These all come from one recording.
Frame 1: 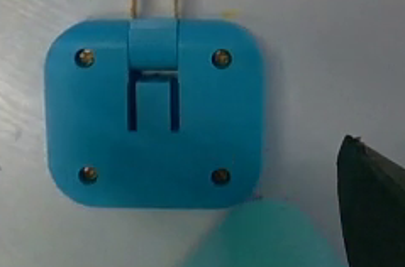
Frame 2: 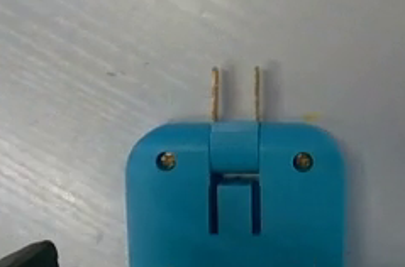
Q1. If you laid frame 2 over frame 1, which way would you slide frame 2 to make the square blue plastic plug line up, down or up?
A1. up

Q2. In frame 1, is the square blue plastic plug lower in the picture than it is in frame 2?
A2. no

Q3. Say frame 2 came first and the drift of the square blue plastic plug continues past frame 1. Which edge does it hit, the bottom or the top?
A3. the top

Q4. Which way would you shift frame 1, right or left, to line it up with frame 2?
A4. right

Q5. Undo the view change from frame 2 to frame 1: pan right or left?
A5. left

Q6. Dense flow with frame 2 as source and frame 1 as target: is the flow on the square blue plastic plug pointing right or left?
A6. left

